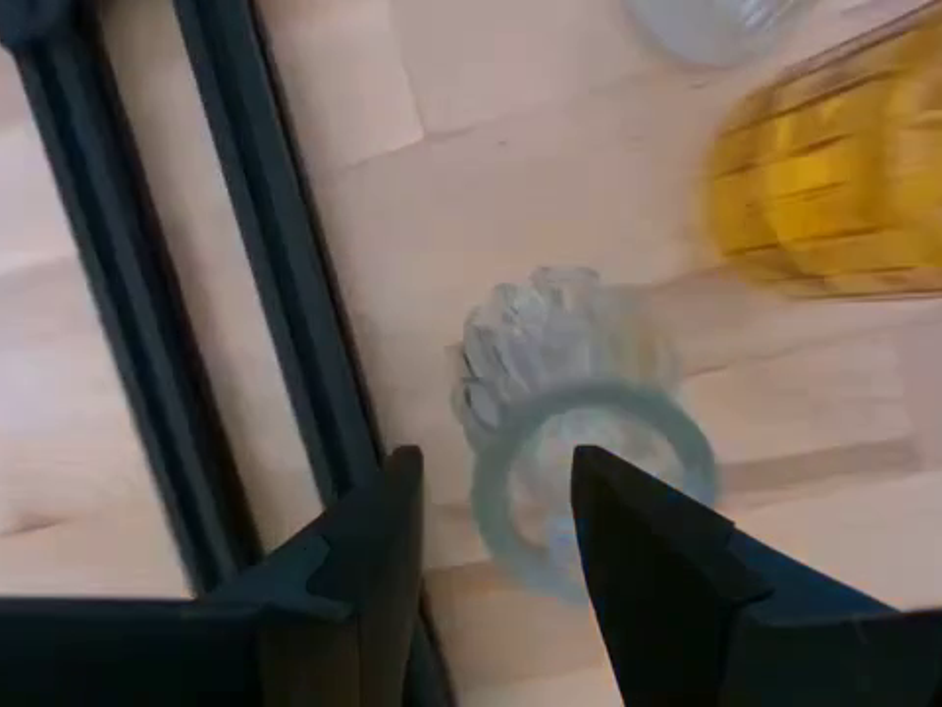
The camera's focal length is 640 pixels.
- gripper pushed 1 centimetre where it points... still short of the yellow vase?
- yes
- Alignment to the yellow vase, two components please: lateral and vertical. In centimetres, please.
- right: 7.0 centimetres and up: 4.6 centimetres
